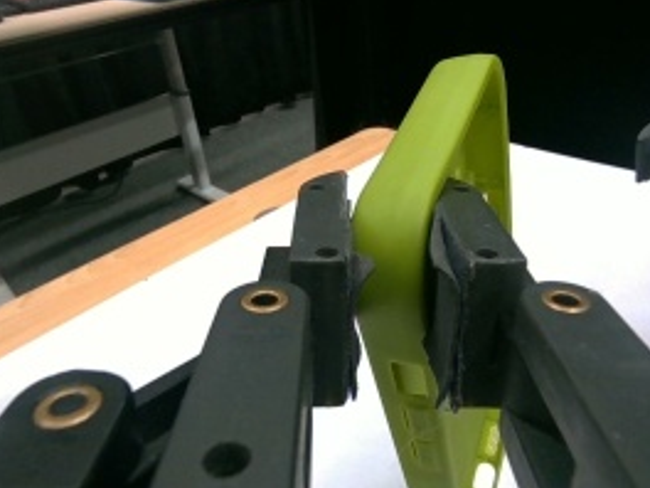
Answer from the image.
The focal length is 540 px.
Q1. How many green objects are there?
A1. One

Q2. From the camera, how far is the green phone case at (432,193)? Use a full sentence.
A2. The camera sees the green phone case at (432,193) at a depth of 0.11 m.

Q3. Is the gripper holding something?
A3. Yes, its jaws are gripping an object.

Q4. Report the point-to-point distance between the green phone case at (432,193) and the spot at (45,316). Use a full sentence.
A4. The actual distance between the green phone case at (432,193) and the spot at (45,316) is close to 0.43 m.

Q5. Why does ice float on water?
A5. Ice floats because it is less dense than liquid water.

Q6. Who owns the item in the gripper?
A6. The photo can't tell.

